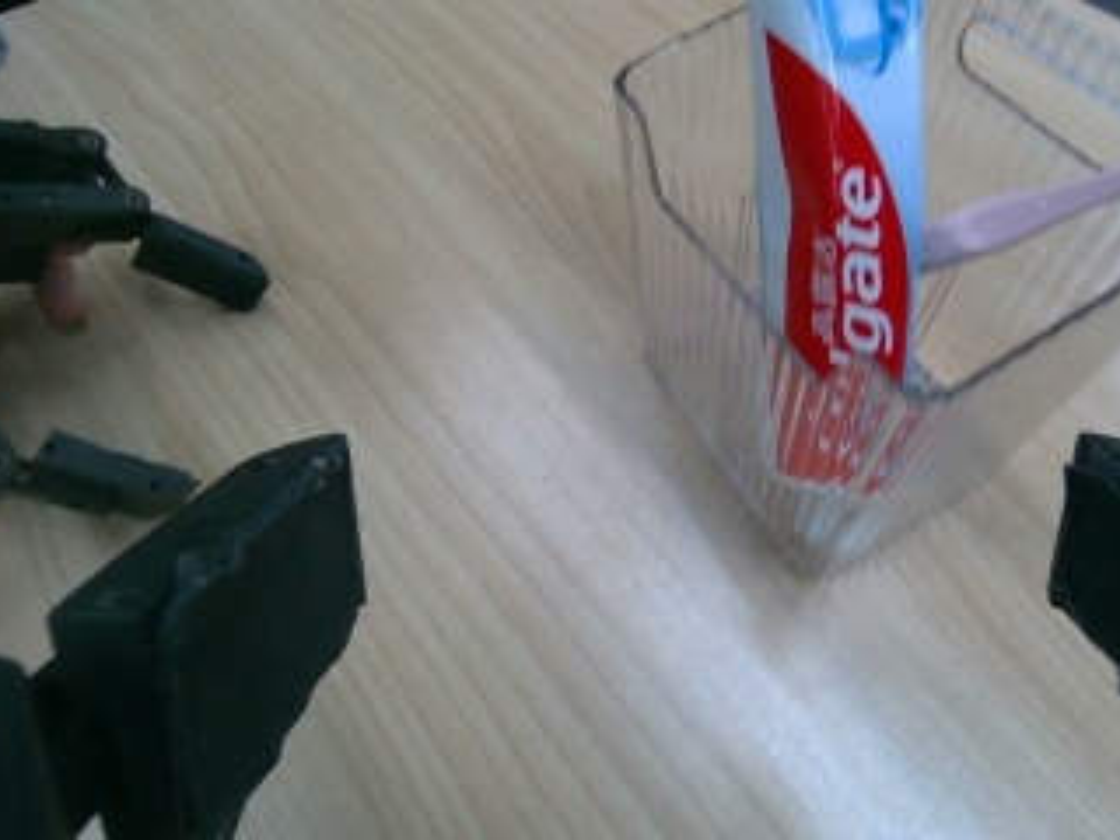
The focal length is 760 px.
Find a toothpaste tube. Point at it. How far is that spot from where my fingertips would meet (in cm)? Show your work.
Where the fingertips would meet: at (699, 463), depth ≈ 11.2 cm
Toothpaste tube: at (838, 75), depth ≈ 16.2 cm
Forward = object depth − fingertip depth = 16.2 − 11.2 = 5.0 cm
Right of the fingertips ≈ 3.4 cm
Down from the fingertips ≈ -8.0 cm
Distance = √(forward² + right² + down²) = √(5.0² + 3.4² + (-8.0)²) = 10.0 cm
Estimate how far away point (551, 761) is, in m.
0.199
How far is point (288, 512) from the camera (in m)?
0.074
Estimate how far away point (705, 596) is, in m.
0.220
